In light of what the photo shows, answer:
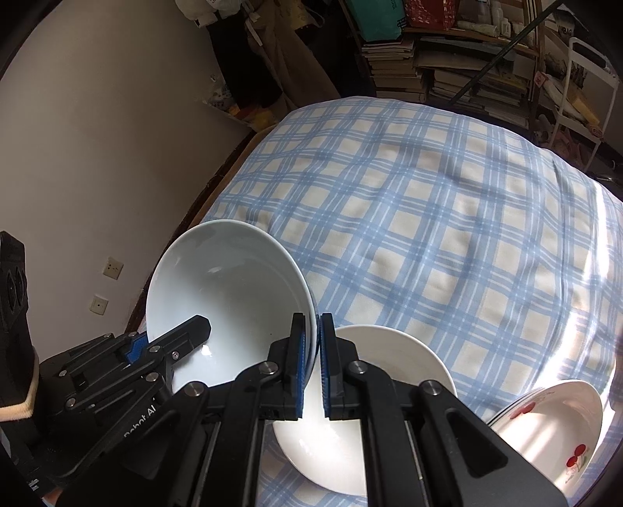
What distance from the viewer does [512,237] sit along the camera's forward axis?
177mm

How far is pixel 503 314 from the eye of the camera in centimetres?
16.0

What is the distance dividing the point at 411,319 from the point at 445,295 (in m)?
0.039

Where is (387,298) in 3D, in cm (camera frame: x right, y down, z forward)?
(7.1, 3.7, 21.4)

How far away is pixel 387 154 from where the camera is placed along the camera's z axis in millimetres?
284

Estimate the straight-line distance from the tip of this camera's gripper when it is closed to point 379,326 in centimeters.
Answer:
5.0

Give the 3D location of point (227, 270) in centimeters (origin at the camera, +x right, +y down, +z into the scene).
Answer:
(-5.3, 0.7, 14.7)

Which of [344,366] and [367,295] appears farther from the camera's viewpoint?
[367,295]

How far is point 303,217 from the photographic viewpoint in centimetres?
28.4

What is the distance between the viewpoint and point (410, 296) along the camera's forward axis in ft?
0.674

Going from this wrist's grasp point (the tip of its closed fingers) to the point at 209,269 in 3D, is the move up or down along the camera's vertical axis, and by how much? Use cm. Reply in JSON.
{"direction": "up", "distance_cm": 3.0}

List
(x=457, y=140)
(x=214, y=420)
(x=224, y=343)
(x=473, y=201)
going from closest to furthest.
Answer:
(x=214, y=420)
(x=224, y=343)
(x=473, y=201)
(x=457, y=140)

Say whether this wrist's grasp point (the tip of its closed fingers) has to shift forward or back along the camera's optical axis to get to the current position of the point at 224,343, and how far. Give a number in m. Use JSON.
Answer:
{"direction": "forward", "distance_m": 0.022}

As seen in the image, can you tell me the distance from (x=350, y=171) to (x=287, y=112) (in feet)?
2.683

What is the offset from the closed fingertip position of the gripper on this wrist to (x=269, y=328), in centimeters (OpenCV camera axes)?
(-2.8, 0.9, 2.1)

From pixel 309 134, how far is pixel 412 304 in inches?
12.57

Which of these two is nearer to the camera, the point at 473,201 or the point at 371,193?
the point at 473,201

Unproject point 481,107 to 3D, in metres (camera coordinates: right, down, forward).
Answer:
(0.644, -0.570, 0.596)

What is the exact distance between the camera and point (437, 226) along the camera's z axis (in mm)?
220

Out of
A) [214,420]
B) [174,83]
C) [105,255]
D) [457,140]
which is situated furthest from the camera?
[105,255]

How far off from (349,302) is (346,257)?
0.045 metres

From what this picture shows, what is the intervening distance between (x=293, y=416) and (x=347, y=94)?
109.5 centimetres

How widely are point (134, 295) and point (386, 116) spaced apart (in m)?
1.238

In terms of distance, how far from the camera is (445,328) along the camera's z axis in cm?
18.0

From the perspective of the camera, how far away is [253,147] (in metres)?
0.481

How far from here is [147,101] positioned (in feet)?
2.135

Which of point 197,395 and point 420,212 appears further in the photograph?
point 420,212
